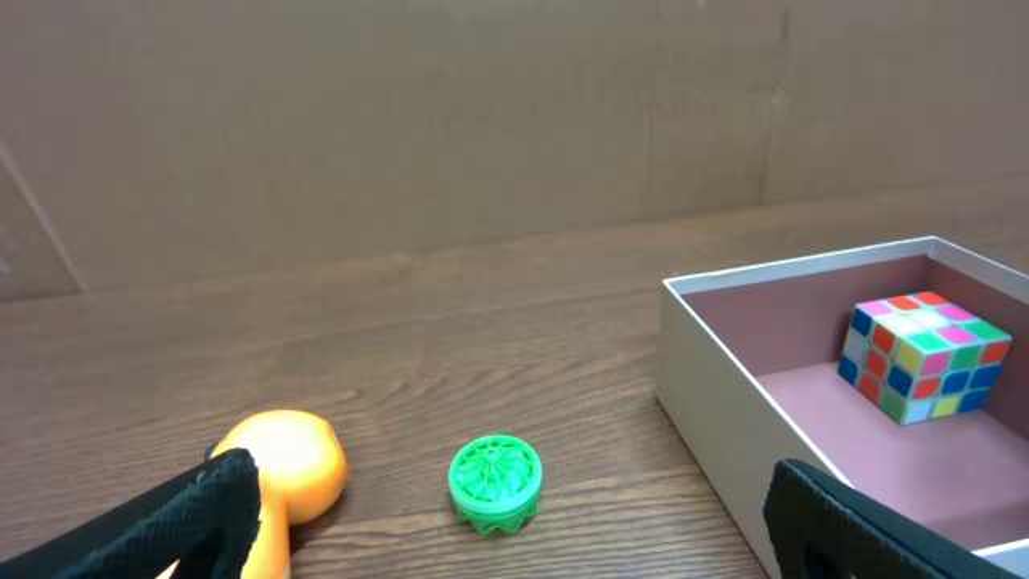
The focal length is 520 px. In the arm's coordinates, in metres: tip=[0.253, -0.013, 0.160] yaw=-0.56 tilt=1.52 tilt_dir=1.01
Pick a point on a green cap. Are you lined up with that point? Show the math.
Green cap: at (494, 467)
Where the gripper would land if it went straight down: below the picture
Gap right in the picture ≈ -0.023 m
Gap up in the picture ≈ 0.136 m
Picture right, in the arm's axes = (cos(yaw), sin(yaw)) = (cos(-0.56), sin(-0.56)) = (0.847, -0.531)
Picture up, in the arm's axes = (-sin(yaw), cos(yaw)) = (0.531, 0.847)
Move = gap right × picture right + gap up × picture up = -0.023 × (0.847, -0.531) + 0.136 × (0.531, 0.847) = (0.053, 0.127) m
Goal = tip + move = (0.253, -0.013) + (0.053, 0.127) = (0.306, 0.114) m
Distance to move = √(0.053² + 0.127²) = 0.138 m
Lined up (within 0.02 m)? 0.138 ≥ 0.02, so no
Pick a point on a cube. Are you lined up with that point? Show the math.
Cube: at (923, 351)
Where the gripper would land if it went straight down: below the picture
Gap right in the picture ≈ 0.222 m
Gap up in the picture ≈ 0.172 m
Picture right, in the arm's axes = (cos(yaw), sin(yaw)) = (cos(-0.56), sin(-0.56)) = (0.847, -0.531)
Picture up, in the arm's axes = (-sin(yaw), cos(yaw)) = (0.531, 0.847)
Move = gap right × picture right + gap up × picture up = 0.222 × (0.847, -0.531) + 0.172 × (0.531, 0.847) = (0.279, 0.028) m
Goal = tip + move = (0.253, -0.013) + (0.279, 0.028) = (0.532, 0.015) m
Distance to move = √(0.279² + 0.028²) = 0.280 m
Lined up (within 0.02 m)? 0.280 ≥ 0.02, so no
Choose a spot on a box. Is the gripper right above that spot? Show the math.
Box: at (762, 407)
Where the gripper would land if it went straight down: below the picture
Gap right in the picture ≈ 0.099 m
Gap up in the picture ≈ 0.102 m
Picture right, in the arm's axes = (cos(yaw), sin(yaw)) = (cos(-0.56), sin(-0.56)) = (0.847, -0.531)
Picture up, in the arm's axes = (-sin(yaw), cos(yaw)) = (0.531, 0.847)
Move = gap right × picture right + gap up × picture up = 0.099 × (0.847, -0.531) + 0.102 × (0.531, 0.847) = (0.138, 0.034) m
Goal = tip + move = (0.253, -0.013) + (0.138, 0.034) = (0.391, 0.021) m
Distance to move = √(0.138² + 0.034²) = 0.142 m
Lined up (within 0.02 m)? 0.142 ≥ 0.02, so no
